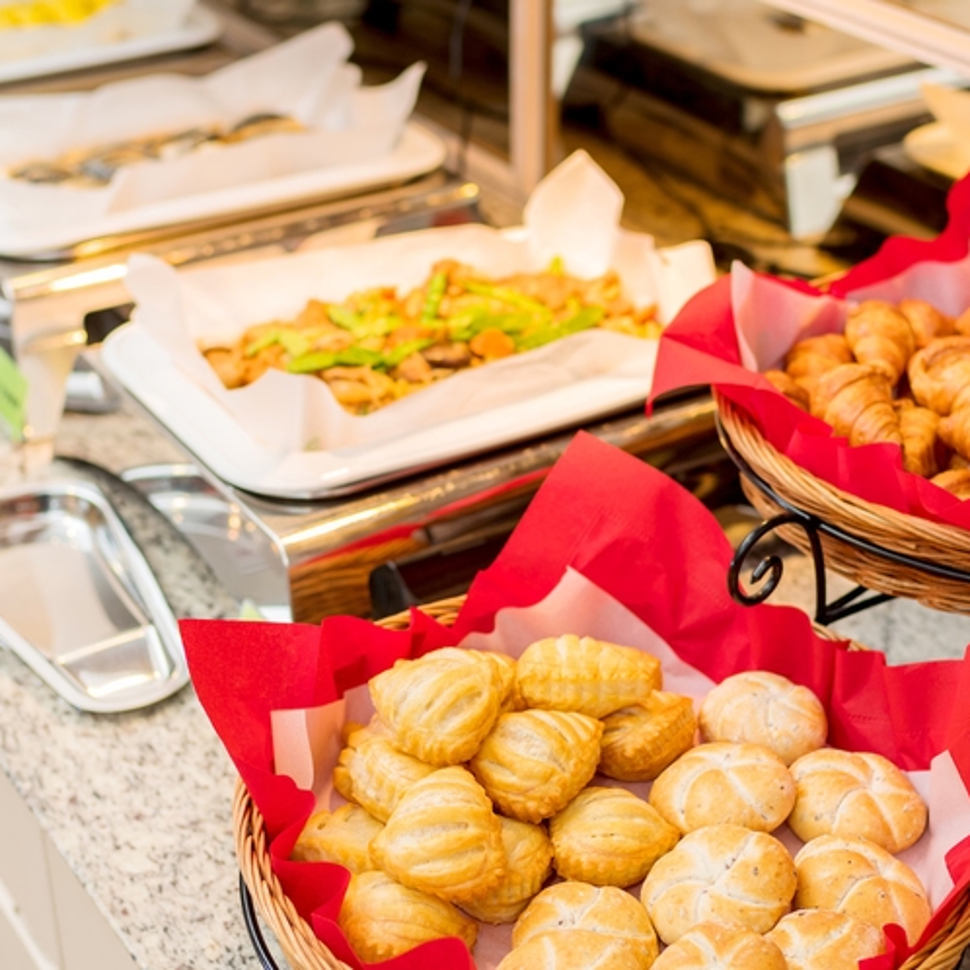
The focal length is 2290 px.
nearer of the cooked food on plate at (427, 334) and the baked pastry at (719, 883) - The baked pastry
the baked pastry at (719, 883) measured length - 0.08 meters
